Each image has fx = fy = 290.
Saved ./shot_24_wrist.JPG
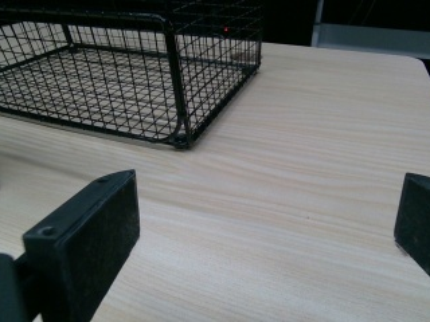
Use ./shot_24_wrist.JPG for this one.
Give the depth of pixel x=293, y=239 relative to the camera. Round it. 18 cm
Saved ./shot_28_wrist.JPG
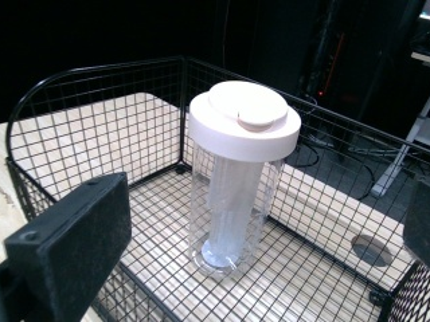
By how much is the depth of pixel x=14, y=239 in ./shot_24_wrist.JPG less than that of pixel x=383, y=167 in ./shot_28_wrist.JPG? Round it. 152 cm
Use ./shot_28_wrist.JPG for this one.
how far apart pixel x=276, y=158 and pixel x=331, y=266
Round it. 19 cm
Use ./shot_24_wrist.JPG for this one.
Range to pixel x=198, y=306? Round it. 15 cm
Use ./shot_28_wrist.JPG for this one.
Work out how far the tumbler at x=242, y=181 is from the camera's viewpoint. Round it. 21 cm
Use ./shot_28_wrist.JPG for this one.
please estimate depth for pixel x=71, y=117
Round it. 54 cm
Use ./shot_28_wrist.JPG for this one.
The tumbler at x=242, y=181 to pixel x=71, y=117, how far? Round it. 44 cm
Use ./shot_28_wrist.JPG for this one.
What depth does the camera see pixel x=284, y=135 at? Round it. 19 cm
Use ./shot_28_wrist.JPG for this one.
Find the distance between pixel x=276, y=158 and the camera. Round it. 20 cm
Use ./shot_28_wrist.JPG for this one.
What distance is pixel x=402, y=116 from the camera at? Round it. 159 cm
